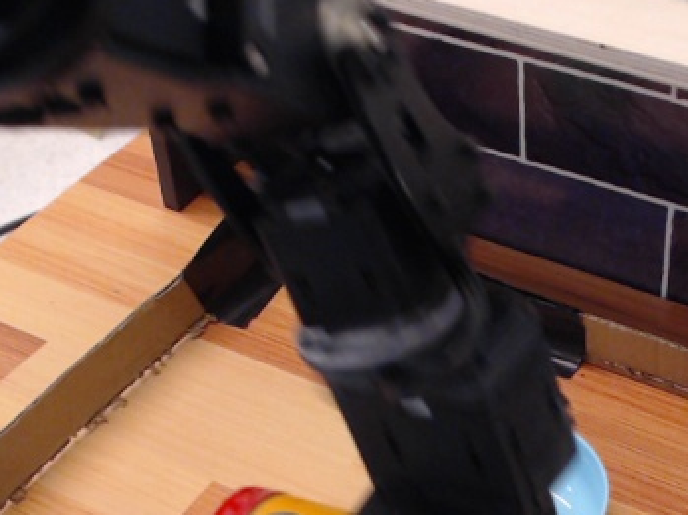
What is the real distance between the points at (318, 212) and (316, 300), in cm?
2.3
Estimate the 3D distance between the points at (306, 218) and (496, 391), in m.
0.054
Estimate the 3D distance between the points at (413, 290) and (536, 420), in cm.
4.1
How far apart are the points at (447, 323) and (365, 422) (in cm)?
3.3
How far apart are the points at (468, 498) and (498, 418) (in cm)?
2.7
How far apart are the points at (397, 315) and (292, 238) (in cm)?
2.8
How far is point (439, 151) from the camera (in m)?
0.263
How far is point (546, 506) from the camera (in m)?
0.325
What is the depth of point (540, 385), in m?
0.276
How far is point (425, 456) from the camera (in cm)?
28.0
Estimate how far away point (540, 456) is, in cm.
28.0
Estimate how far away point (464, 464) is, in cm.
27.4
